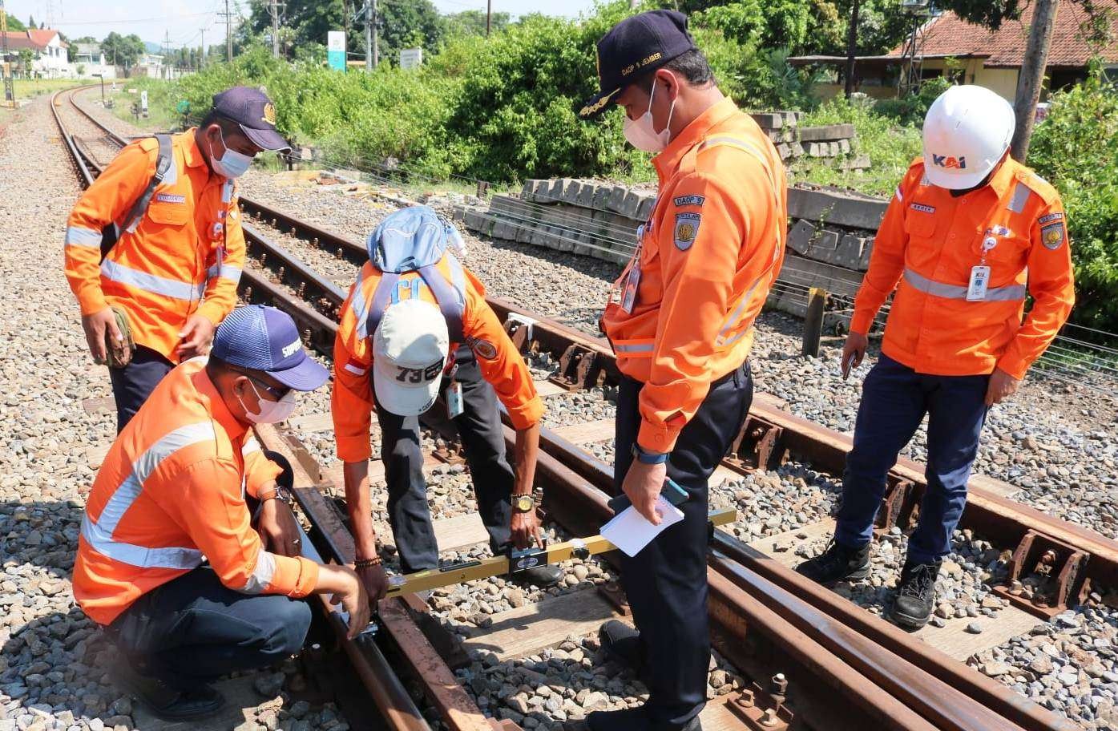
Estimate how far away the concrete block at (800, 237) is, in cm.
905.5
